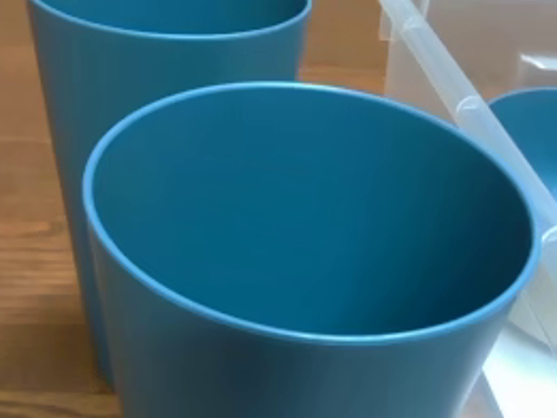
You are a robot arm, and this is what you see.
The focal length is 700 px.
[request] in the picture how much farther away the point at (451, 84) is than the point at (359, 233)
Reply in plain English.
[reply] by 8.0 cm
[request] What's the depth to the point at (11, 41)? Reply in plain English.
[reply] The depth is 58.9 cm.
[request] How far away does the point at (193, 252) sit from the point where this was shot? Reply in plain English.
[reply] The camera is 18.8 cm from the point at (193, 252).
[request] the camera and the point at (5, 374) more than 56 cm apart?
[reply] No.
